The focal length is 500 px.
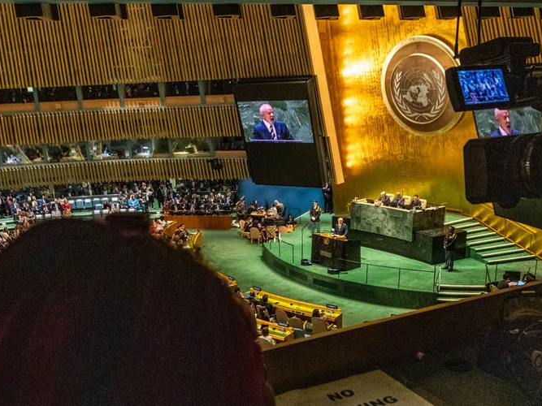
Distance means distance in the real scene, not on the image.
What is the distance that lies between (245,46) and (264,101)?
1988 mm

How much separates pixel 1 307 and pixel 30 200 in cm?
2084

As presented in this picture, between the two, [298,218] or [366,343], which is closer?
[366,343]

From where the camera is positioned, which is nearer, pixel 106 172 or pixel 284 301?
pixel 284 301

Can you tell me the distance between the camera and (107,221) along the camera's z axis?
2.00 feet

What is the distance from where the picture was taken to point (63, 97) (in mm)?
17239

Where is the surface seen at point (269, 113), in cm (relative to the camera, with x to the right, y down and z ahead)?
(-5, -260, 1448)

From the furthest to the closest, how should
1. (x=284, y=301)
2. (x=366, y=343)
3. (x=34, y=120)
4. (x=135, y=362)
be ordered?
1. (x=34, y=120)
2. (x=284, y=301)
3. (x=366, y=343)
4. (x=135, y=362)

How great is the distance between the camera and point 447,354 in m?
2.10

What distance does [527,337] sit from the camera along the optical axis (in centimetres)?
195

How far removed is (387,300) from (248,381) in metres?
11.6

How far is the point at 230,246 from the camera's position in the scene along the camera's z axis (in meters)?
17.2

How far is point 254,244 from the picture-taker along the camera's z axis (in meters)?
17.4

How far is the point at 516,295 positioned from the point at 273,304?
896 cm

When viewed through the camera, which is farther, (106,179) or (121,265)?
(106,179)

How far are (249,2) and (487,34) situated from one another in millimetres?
11430

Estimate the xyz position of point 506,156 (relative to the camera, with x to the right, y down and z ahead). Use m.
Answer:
(1.12, -0.22, 2.35)

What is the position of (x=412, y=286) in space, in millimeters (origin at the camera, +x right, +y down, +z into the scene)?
(3276, 1929, 11501)

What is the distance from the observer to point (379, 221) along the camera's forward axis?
565 inches

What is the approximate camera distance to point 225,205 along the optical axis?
2015 cm

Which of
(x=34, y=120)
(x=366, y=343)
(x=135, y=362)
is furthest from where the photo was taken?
(x=34, y=120)

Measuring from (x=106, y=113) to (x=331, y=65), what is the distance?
7.87 m

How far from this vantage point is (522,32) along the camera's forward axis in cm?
1257
